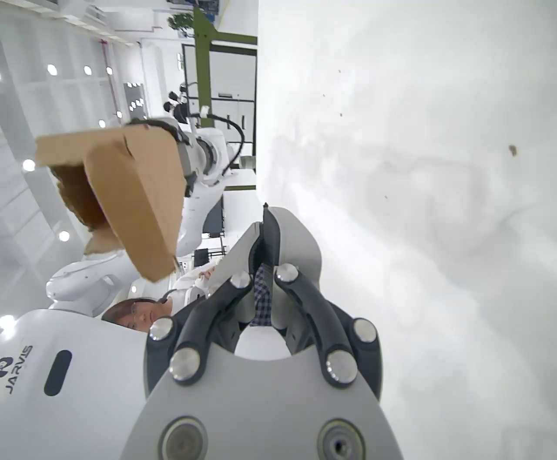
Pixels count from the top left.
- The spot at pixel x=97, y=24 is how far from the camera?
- That's 371.6 cm.
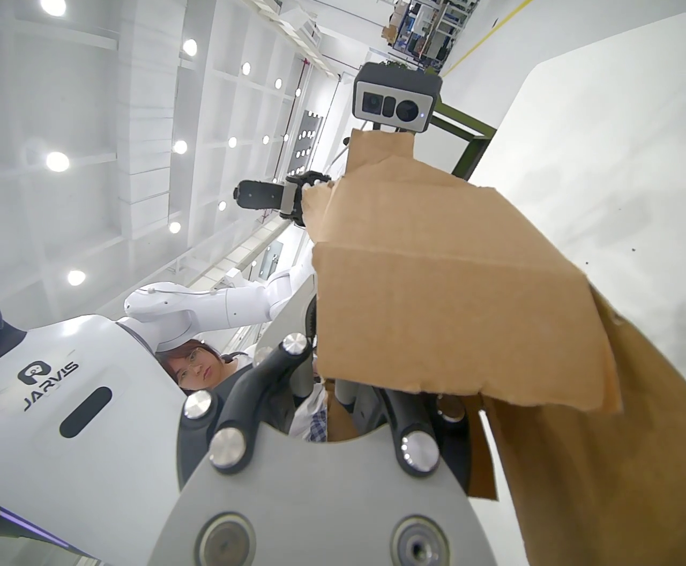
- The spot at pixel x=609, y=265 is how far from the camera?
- That's 19.9 cm.
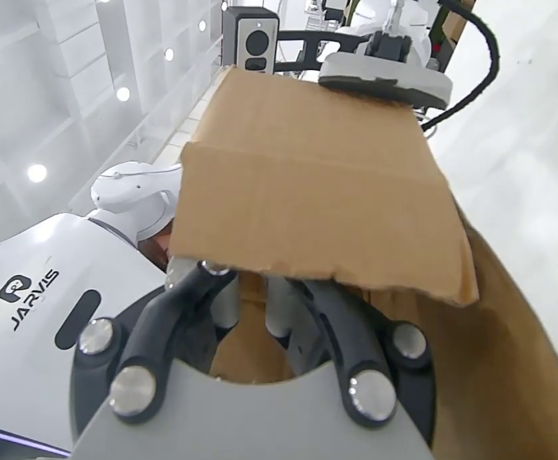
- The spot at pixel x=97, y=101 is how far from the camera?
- That's 397.7 cm.
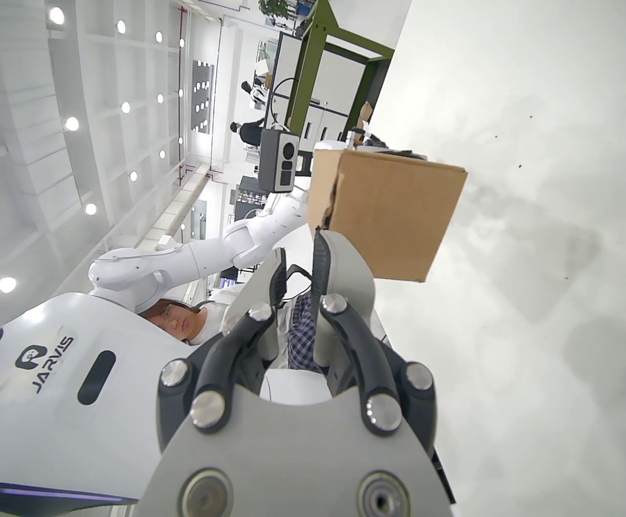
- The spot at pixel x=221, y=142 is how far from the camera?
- That's 636.6 cm.
